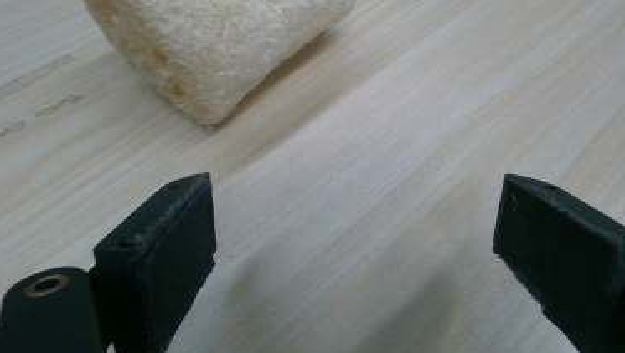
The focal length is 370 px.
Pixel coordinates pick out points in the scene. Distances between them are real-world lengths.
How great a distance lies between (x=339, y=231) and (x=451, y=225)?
39mm

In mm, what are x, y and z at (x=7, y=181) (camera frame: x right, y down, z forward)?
(-113, 2, 137)

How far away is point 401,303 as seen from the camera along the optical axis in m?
0.113

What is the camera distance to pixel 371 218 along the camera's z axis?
4.97 inches

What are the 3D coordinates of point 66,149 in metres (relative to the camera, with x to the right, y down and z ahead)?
(-0.096, -0.011, 0.144)

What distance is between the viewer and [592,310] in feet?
0.213

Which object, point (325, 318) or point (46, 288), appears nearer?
point (46, 288)

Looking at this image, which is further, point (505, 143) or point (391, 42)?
point (391, 42)

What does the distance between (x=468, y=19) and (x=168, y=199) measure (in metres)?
0.166

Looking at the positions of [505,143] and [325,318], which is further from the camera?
[505,143]

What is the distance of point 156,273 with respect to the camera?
6.7 cm

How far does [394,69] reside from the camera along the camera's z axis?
0.525ft

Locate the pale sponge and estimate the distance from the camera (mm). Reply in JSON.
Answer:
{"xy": [220, 27], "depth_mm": 109}

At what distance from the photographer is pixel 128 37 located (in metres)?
0.124

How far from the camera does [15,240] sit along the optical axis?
0.414 ft

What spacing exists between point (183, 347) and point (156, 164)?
0.066 m

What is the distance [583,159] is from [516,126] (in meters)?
0.027

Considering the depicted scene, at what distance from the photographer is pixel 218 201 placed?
0.131 metres
